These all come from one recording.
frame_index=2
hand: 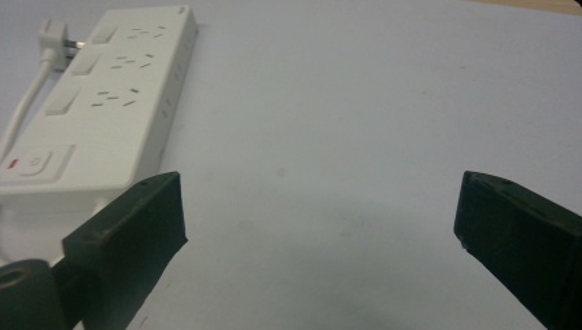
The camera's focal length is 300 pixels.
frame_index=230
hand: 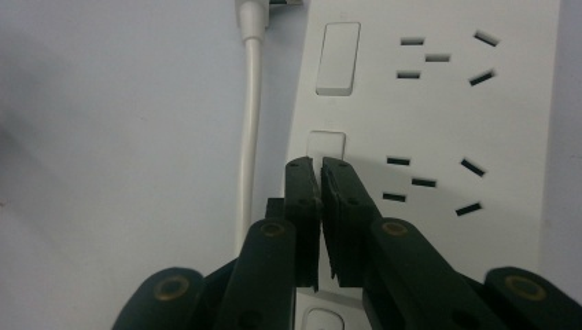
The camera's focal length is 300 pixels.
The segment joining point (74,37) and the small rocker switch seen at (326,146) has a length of 0.211 meters.
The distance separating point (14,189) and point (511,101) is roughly 0.298 meters.
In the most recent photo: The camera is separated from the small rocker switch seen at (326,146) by 0.115 meters.
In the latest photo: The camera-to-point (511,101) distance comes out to 0.095 meters.
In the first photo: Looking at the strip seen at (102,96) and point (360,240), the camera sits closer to point (360,240).
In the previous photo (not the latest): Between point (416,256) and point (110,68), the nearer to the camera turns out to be point (416,256).
